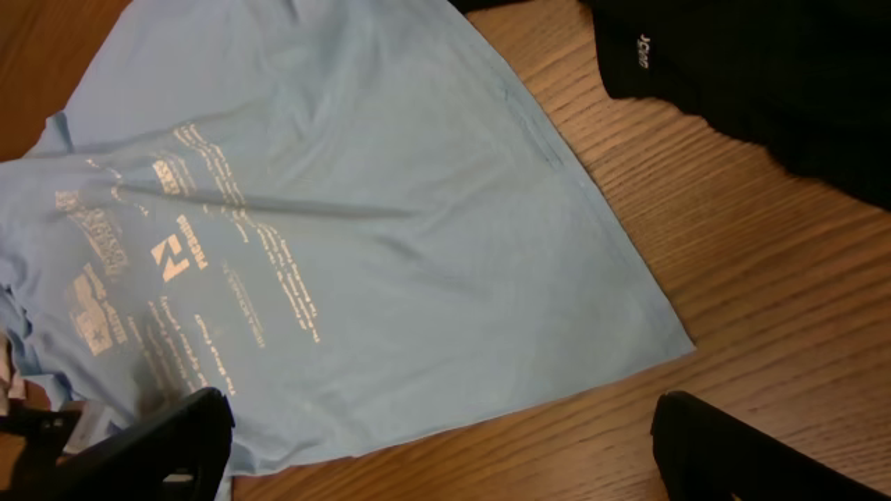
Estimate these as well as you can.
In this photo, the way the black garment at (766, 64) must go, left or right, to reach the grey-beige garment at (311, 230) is left.
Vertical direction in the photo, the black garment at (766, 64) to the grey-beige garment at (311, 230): down.
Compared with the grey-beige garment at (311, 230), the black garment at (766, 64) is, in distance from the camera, closer.
